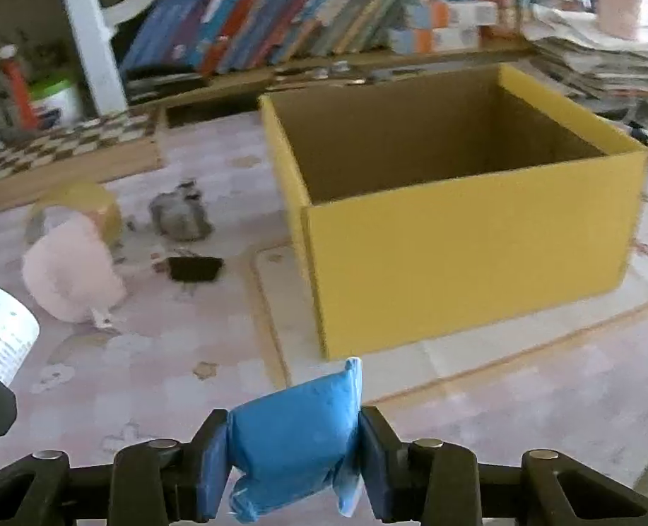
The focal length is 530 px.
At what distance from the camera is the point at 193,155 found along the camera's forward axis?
2.141ft

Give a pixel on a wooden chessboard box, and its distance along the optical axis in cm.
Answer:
(68, 156), 60.0 cm

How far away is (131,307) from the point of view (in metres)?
0.415

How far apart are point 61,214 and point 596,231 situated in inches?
17.02

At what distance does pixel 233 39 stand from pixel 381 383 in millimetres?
652

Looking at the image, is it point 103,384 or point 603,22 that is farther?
point 603,22

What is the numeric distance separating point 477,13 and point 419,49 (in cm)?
12.5

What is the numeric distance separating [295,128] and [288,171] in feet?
0.476

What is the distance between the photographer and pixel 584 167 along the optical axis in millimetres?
296

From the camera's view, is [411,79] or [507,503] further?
[411,79]

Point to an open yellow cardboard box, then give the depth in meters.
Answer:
[464,244], 0.310 meters

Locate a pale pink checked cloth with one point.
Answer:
[507,392]

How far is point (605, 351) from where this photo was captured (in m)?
0.323

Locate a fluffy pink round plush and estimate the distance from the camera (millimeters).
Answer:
(75, 276), 373 millimeters

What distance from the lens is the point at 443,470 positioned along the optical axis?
88 mm

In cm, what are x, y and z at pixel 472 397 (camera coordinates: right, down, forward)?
(9.2, 8.2, 30.8)

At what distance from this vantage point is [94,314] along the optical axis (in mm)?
383

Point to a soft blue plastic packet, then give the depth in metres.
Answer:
[295,449], 0.125 metres

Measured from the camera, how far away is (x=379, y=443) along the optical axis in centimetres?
11.1

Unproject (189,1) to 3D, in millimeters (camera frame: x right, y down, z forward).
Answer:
(-203, -411, 733)

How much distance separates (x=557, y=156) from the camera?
1.349ft

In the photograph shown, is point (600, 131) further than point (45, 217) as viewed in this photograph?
No
